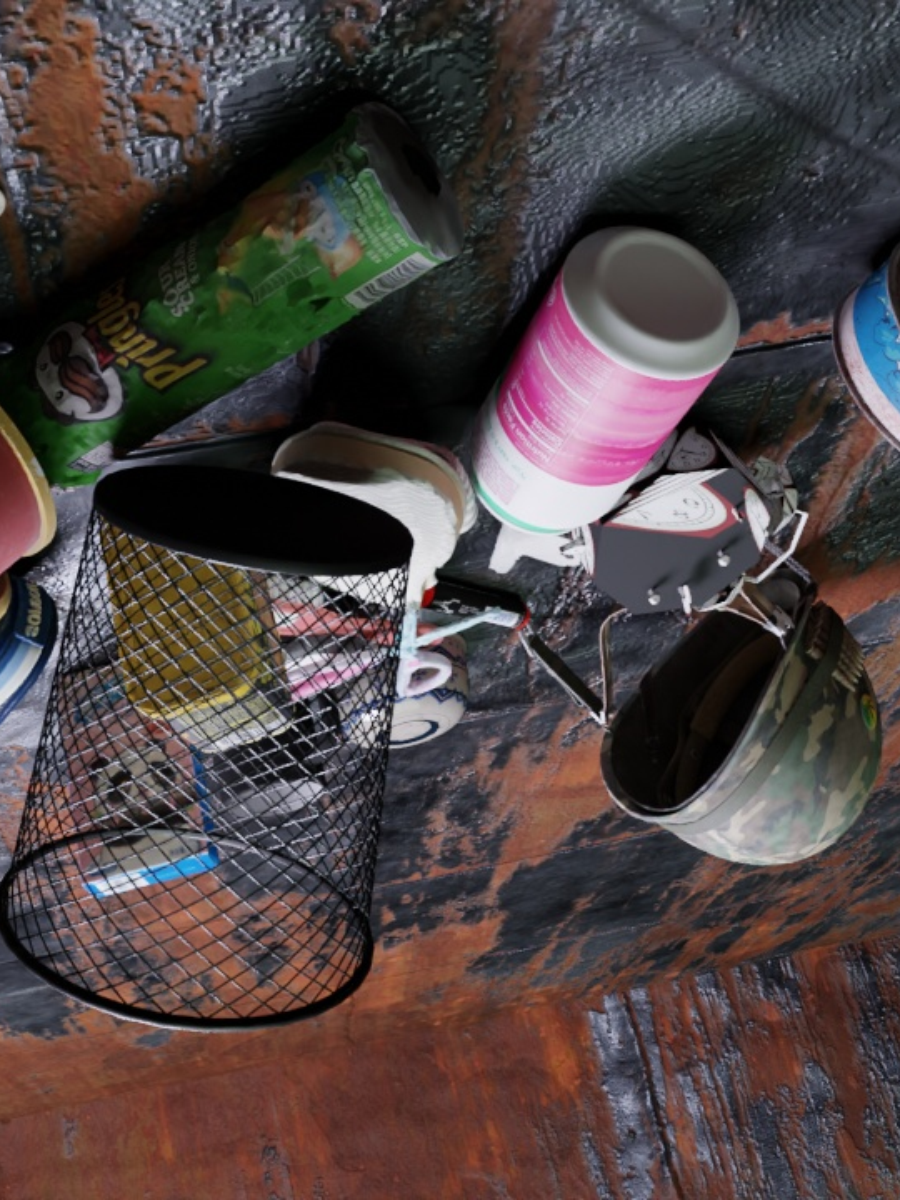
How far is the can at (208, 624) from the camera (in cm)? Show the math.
Opposite edges: (106, 527), (286, 726)
Physical size ≈ 15.3 cm
Size in pixels = √((286 − 106)² + (726 − 527)²) = 268 px
Focal length ≈ 1530 px
Distance from the camera = focal length × physical size ÷ size in pixels = 1530 × 15.3 ÷ 268 = 87.3 cm
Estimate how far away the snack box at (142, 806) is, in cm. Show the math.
Opposite edges: (150, 739), (150, 886)
Physical size ≈ 9.8 cm
Size in pixels = 886 − 739 = 147 px
Distance from the camera = focal length × physical size ÷ size in pixels = 1530 × 9.8 ÷ 147 = 102.0 cm
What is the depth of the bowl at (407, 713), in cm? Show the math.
Opposite edges: (341, 724), (466, 663)
Physical size ≈ 10.2 cm
Size in pixels = √((466 − 341)² + (724 − 663)²) = 139 px
Distance from the camera = focal length × physical size ÷ size in pixels = 1530 × 10.2 ÷ 139 = 112.3 cm
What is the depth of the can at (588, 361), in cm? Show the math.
Opposite edges: (680, 238), (520, 530)
Physical size ≈ 16.7 cm
Size in pixels = √((680 − 520)² + (530 − 238)²) = 333 px
Distance from the camera = focal length × physical size ÷ size in pixels = 1530 × 16.7 ÷ 333 = 76.7 cm
